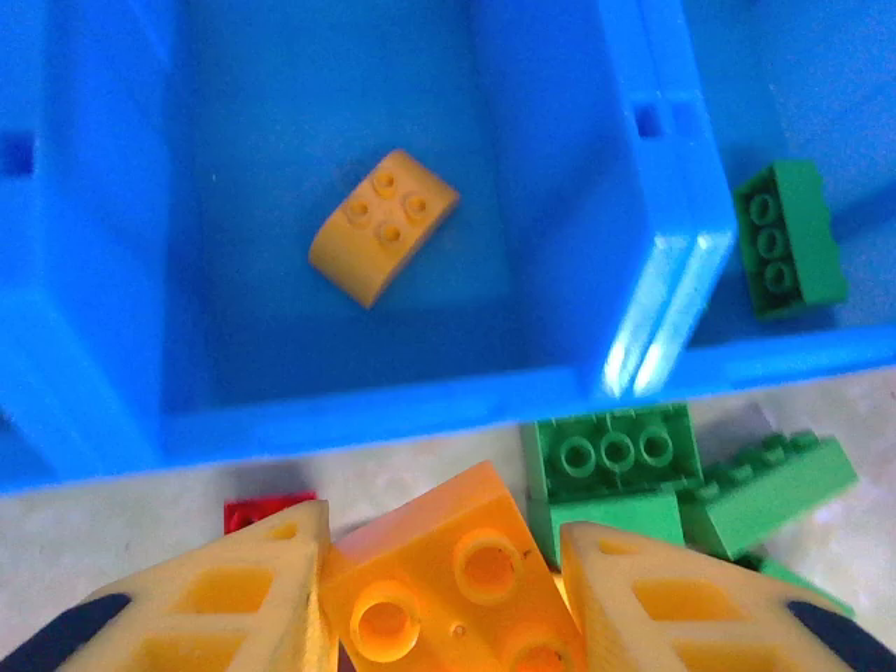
Query: Which direction, right or left, gets the orange brick at (461, 595) over to the green brick at (793, 240)?
Result: right
Query: in this photo, which way does the green brick at (793, 240) have to slide to end up at the blue tray at (349, 413): right or left?
Result: left
Query: Considering only the image's vertical axis, to reach the blue tray at (349, 413), which way does the green brick at (793, 240) need to move?
Result: down
